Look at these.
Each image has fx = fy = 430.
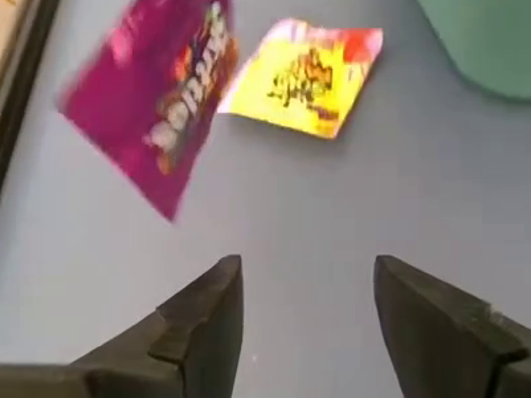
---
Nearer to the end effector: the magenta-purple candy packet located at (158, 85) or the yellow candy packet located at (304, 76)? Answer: the magenta-purple candy packet
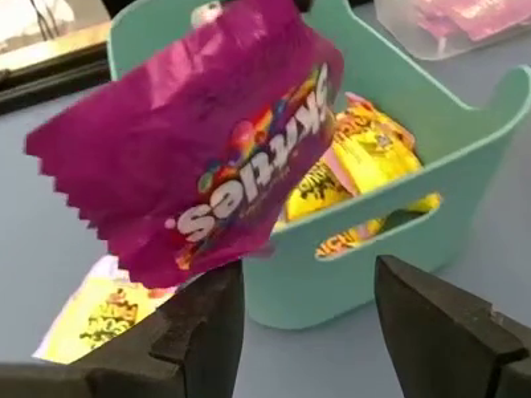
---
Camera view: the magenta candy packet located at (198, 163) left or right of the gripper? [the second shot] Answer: left
